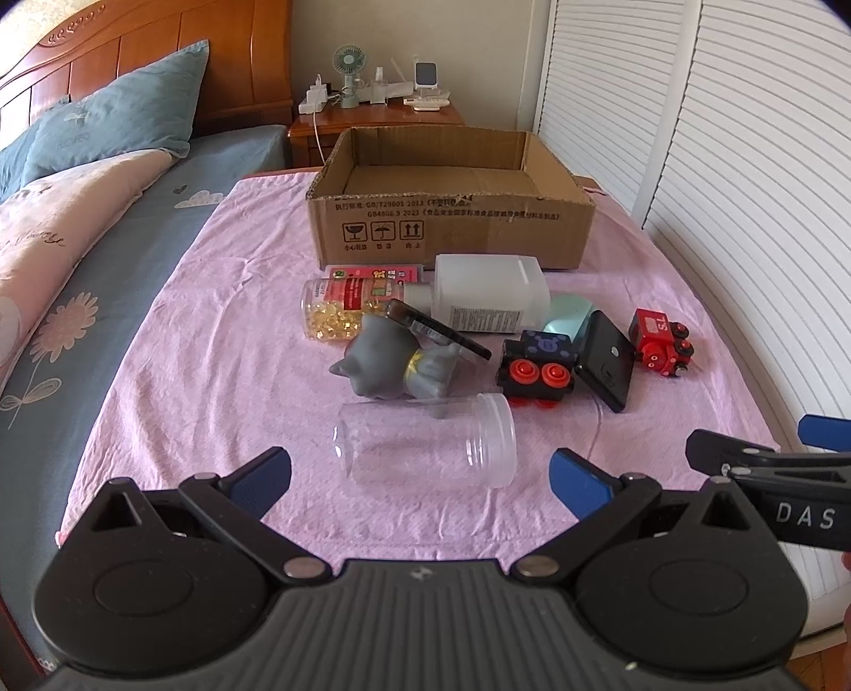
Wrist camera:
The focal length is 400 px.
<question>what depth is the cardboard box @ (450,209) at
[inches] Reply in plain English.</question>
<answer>The cardboard box @ (450,209) appears at a camera distance of 12.1 in.</answer>
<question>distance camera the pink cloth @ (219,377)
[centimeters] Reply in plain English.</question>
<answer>The z-distance from the camera to the pink cloth @ (219,377) is 26.9 cm.</answer>
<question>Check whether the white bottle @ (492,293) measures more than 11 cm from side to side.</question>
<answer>Nope.</answer>
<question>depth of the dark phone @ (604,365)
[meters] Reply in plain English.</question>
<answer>The distance from the camera to the dark phone @ (604,365) is 0.254 m.</answer>
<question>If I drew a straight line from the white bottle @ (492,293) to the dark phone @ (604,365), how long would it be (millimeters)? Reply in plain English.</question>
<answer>distance from the white bottle @ (492,293) to the dark phone @ (604,365) is roughly 95 mm</answer>
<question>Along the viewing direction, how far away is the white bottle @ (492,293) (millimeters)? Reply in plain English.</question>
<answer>From the lens, the white bottle @ (492,293) is about 279 mm away.</answer>
